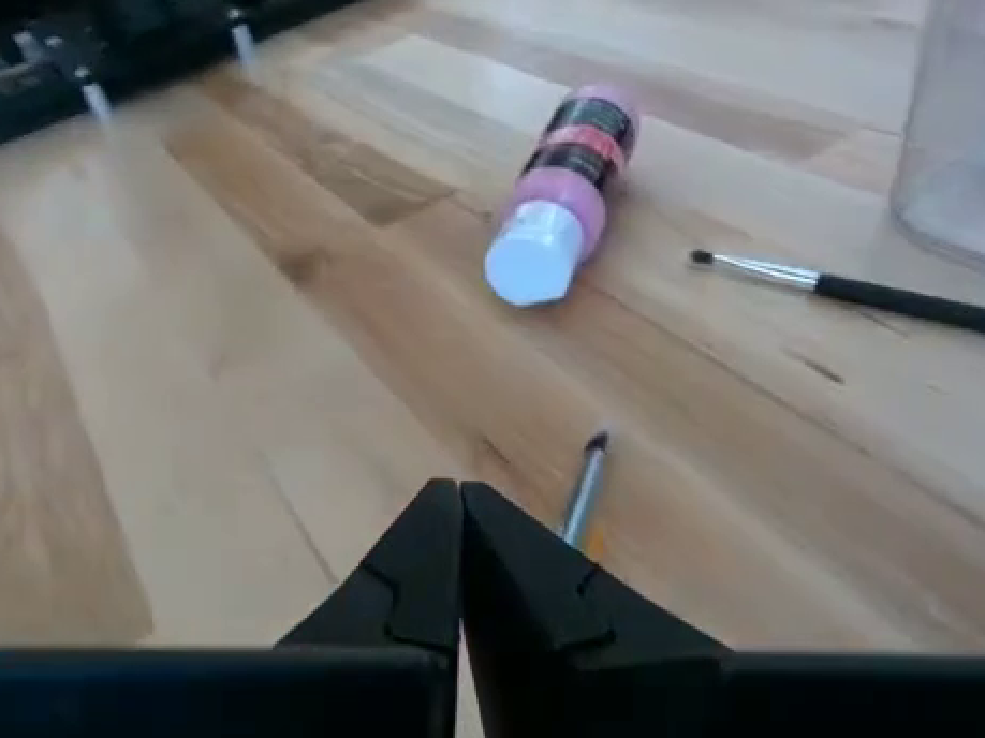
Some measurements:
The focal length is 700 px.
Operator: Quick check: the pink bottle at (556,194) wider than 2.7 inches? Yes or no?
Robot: no
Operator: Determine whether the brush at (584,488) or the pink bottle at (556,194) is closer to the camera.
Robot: brush
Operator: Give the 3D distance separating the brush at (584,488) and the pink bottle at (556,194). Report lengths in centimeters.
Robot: 9.7
